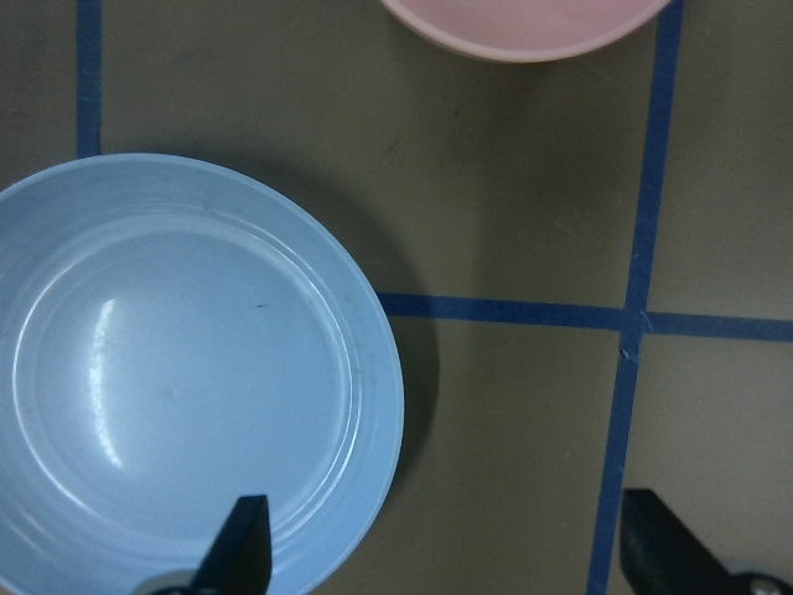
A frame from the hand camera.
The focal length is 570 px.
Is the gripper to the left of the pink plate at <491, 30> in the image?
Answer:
Yes.
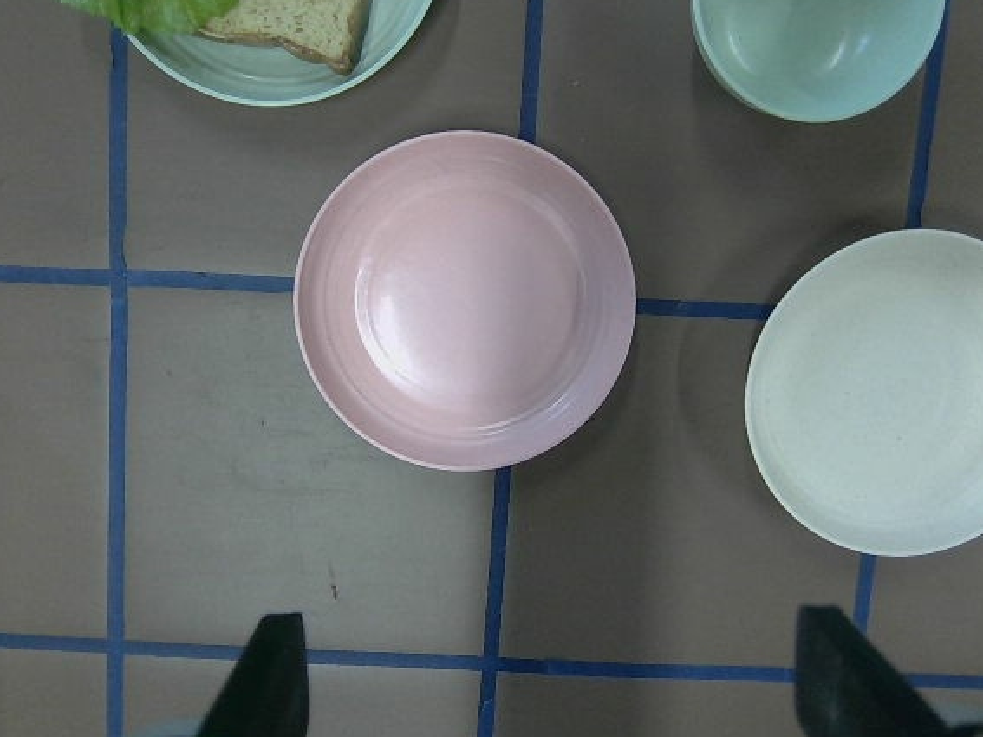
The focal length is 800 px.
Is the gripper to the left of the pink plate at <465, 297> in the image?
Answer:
No.
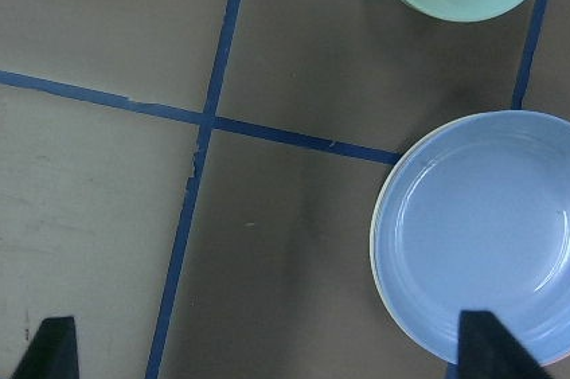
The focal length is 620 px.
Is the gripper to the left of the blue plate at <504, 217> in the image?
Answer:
Yes.
